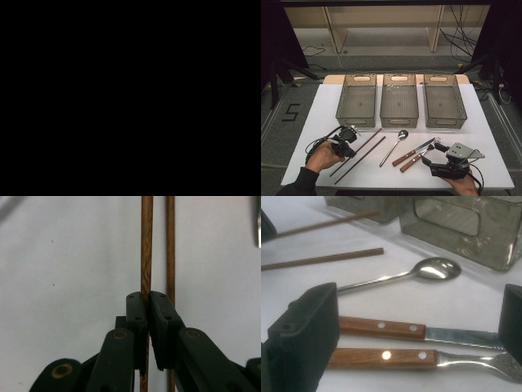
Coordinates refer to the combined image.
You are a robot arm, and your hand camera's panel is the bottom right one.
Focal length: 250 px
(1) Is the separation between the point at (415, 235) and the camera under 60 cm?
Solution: yep
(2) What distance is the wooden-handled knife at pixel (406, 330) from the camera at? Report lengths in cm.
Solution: It's about 20.3 cm away.
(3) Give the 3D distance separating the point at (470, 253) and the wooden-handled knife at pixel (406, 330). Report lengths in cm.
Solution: The distance is about 11.8 cm.
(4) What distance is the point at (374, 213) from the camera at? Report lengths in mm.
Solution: Its depth is about 344 mm.
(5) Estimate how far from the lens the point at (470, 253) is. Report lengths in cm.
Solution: About 25.9 cm.
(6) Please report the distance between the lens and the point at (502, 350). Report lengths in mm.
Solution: I'd say 189 mm.
